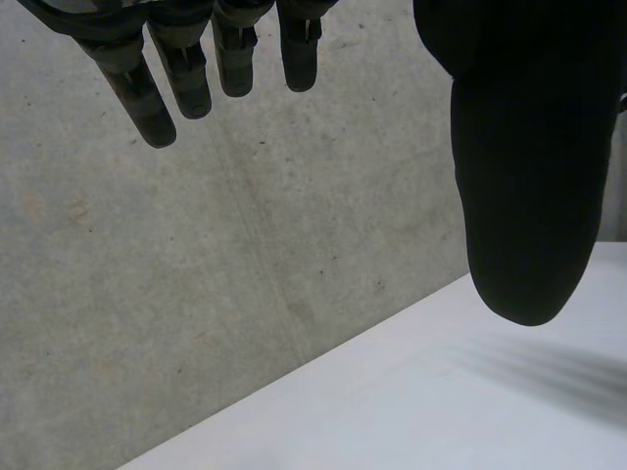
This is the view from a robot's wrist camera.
How far into the scene is the spot at pixel (245, 273), counting from the camera, in centimeters?
Answer:
70.8
In terms of distance to the camera, which is greater: the point at (455, 412) or the point at (467, 364)?
Answer:
point at (467, 364)
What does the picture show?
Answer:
A dark robotic hand with its fingers spread apart is above a smooth white surface, with a speckled grey surface beyond it.
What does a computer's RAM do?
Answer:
It temporarily holds the data and programs the computer is using.
Does the point at (215, 372) lie beyond 28 centimeters of the camera? True or false?
Answer:
True.
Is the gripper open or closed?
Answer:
It's open
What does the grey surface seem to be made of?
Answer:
Concrete, it seems
What's the camera depth reading for the point at (31, 24), in centimeters?
Answer:
57.8
